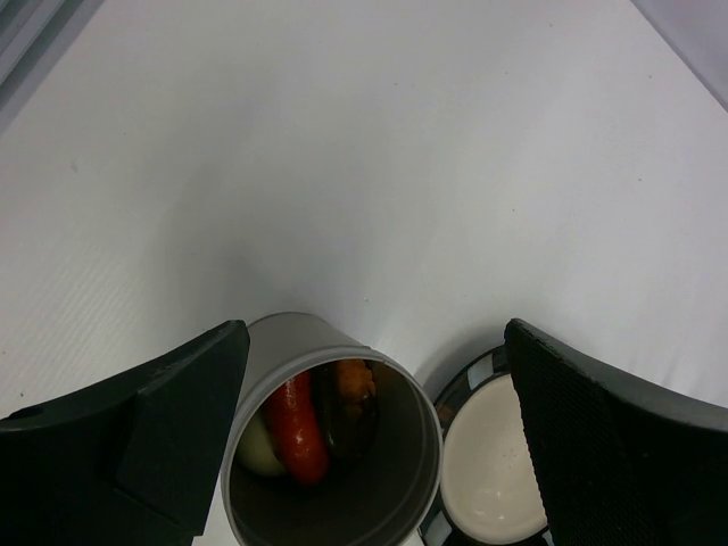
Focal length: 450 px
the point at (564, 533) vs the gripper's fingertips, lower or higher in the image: Lower.
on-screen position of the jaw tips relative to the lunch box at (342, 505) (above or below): Above.
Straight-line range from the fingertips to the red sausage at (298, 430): 0.130 m.
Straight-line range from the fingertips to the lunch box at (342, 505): 0.154 m.
